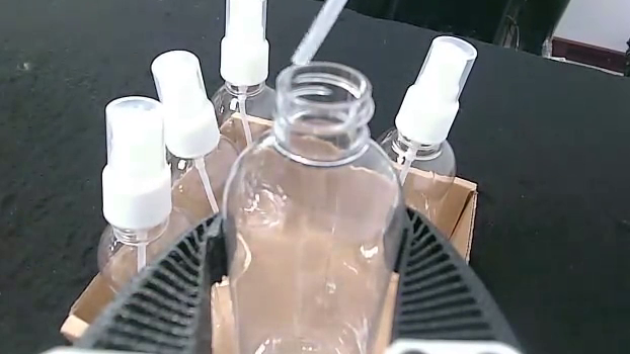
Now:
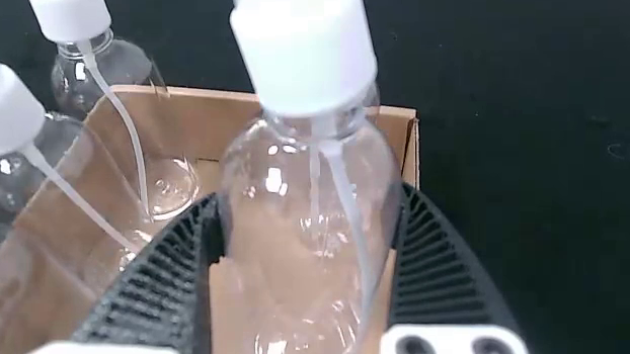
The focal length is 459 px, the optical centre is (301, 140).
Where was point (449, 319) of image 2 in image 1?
on the gripper
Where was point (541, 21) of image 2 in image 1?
[595, 127]
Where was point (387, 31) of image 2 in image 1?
hidden
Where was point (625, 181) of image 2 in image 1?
out of view
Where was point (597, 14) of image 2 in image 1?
out of view
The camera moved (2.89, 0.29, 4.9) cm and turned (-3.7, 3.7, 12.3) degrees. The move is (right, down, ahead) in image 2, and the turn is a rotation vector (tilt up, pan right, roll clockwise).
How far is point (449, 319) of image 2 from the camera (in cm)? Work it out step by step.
Match in image 1: it moves with the camera, so can't triangulate
Depth by eye ≈ 8.7 cm
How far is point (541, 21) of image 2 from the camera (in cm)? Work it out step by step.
Match in image 1: (595, 127)
Lens distortion: small
With the camera's turn undone = (595, 127) rotated by (3.7, -3.7, -12.3) degrees = (545, 41)
Shift in y = 41 - 21 = 20 px
Pixels from centre = 41 - 140 = -99 px
Depth = (focal length · move down - pixels from centre · move ahead) / shift = (459 · 0.29 - (-99) · 4.9) / 20 = (133.11 - (-485.1)) / 20 = 618.21 / 20 = 30.9 cm
